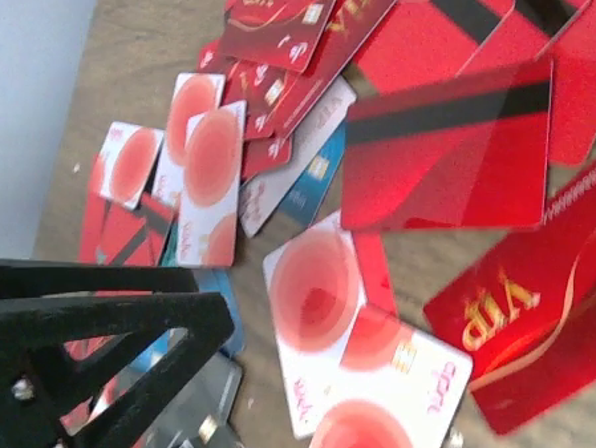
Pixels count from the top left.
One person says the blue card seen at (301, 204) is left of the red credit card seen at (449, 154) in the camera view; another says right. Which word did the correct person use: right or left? Left
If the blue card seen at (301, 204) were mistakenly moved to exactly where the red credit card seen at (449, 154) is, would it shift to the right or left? Right
